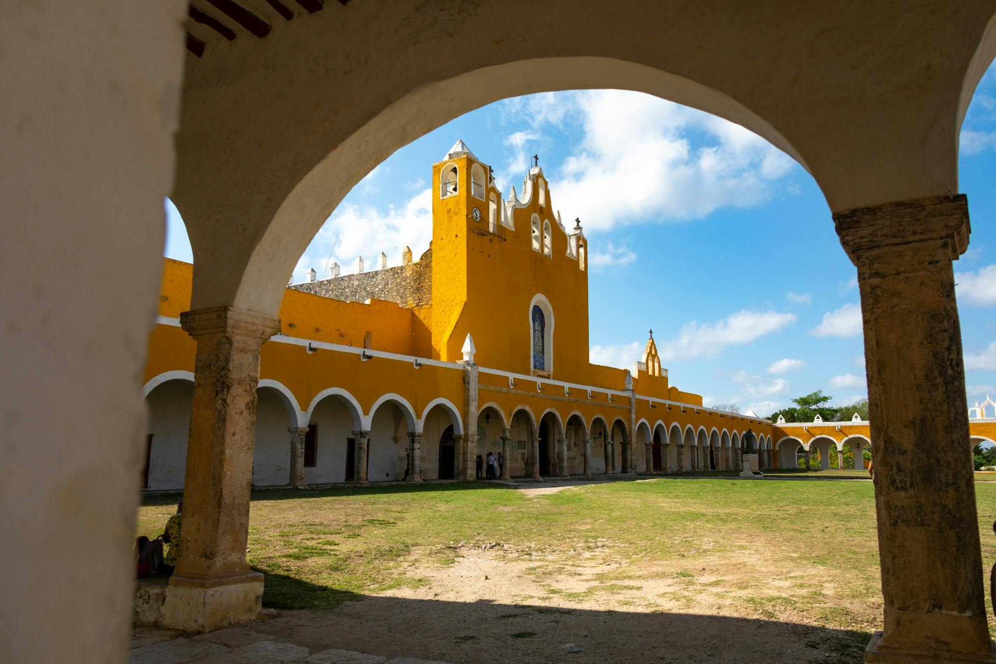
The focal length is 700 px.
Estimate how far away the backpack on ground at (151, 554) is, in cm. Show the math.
Edge pixels: (146, 535), (146, 578)
Physical size ~ 28.4 cm
Size in the image = 578 - 535 = 43 px
Depth = focal length * physical size / size in the image = 700 * 28.4 / 43 = 462.3 cm
